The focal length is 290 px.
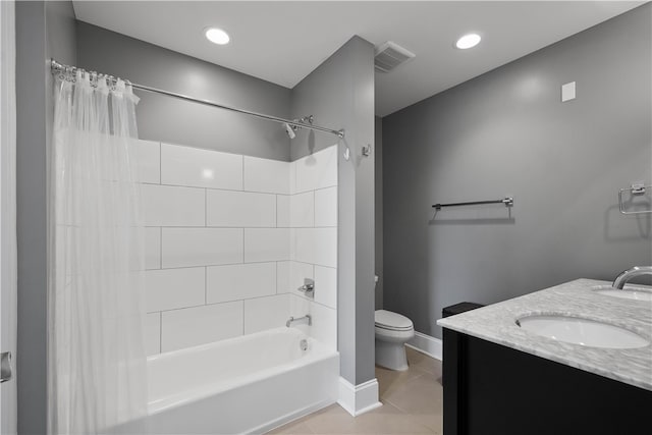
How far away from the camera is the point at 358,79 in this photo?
1916 mm

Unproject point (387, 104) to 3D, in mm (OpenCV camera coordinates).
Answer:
(639, -1173, 2984)

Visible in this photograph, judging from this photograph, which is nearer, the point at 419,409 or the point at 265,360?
the point at 419,409

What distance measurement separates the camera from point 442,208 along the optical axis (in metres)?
2.69

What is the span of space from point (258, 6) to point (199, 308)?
201cm

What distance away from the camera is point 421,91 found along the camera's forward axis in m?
2.70

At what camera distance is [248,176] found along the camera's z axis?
2.35m

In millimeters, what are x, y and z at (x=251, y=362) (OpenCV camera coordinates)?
(-581, 1123, 2234)

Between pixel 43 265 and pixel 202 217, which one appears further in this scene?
pixel 202 217

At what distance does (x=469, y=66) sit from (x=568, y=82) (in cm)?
67

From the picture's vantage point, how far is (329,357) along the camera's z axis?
6.38 feet

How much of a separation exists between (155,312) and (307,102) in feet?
6.38

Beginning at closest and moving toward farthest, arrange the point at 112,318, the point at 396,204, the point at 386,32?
the point at 112,318, the point at 386,32, the point at 396,204

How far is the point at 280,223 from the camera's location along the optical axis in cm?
251

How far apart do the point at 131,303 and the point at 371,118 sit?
1.74 meters

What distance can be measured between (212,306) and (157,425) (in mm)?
855

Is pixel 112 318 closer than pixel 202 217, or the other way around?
pixel 112 318

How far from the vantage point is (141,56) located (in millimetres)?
1985

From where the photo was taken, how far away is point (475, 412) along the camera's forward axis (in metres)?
0.92

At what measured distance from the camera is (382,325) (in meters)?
2.39

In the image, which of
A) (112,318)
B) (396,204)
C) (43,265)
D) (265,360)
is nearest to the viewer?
(43,265)

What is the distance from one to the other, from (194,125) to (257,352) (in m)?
1.81

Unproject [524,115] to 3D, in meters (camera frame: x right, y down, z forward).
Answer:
(1.49, -0.76, 2.16)
